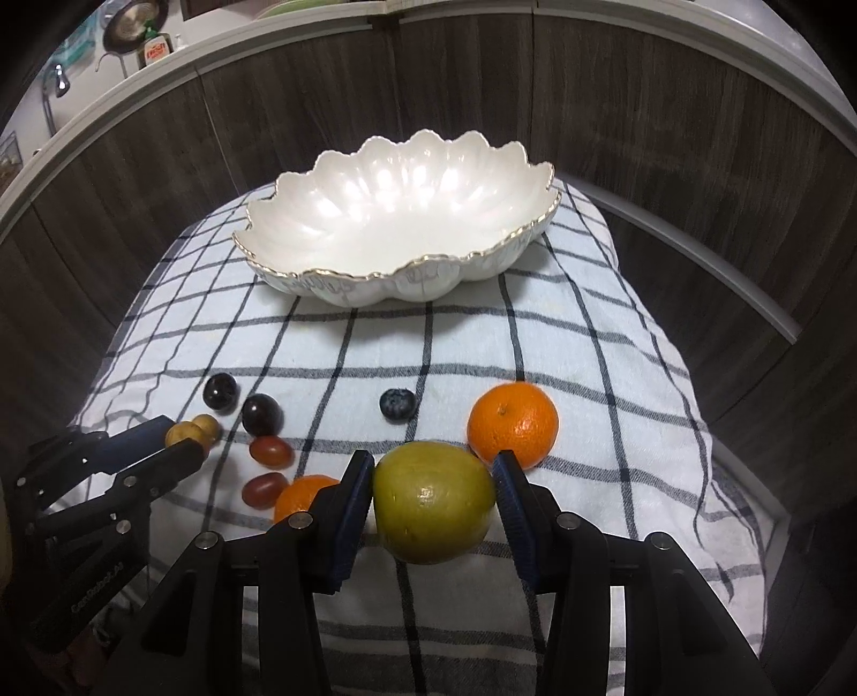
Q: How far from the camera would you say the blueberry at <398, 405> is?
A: 7.3 inches
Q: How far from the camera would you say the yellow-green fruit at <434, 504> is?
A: 3.6 inches
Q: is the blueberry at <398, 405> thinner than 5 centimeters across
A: Yep
